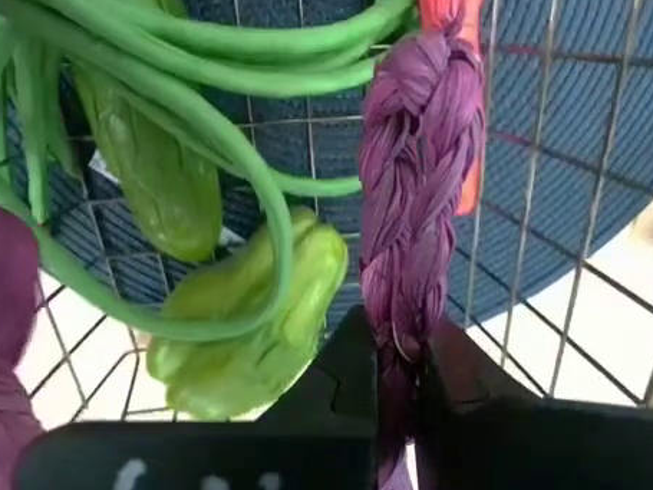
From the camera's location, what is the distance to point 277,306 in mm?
186

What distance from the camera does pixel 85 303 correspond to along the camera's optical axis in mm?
240

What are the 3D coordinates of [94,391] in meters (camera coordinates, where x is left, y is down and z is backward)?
(0.134, 0.084, -0.266)

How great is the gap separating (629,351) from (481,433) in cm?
31.4

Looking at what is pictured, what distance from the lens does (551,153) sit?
0.710 ft

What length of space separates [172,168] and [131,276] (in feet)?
0.28

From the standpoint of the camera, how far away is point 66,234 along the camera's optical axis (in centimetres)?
21.9

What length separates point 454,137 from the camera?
0.08 m

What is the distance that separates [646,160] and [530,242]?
69 mm

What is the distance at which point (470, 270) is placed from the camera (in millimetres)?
252

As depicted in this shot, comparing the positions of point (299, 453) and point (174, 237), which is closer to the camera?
point (299, 453)

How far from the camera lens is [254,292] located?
7.61 inches

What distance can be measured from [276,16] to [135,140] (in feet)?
0.24

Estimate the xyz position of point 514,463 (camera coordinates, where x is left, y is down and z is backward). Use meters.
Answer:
(-0.017, 0.020, -0.042)

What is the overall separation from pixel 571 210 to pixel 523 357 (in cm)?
10.0

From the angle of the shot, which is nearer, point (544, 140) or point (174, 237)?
point (174, 237)

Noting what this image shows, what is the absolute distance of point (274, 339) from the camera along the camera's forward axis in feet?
0.64

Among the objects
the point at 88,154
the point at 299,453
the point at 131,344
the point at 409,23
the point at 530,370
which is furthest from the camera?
the point at 530,370

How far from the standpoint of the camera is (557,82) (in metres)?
0.21

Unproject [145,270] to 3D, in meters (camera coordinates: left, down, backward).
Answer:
(0.090, 0.013, -0.233)

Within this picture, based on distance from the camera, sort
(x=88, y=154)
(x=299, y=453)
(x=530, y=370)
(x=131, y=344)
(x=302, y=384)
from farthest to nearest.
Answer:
1. (x=530, y=370)
2. (x=131, y=344)
3. (x=88, y=154)
4. (x=302, y=384)
5. (x=299, y=453)

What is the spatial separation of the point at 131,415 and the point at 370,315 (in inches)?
9.59
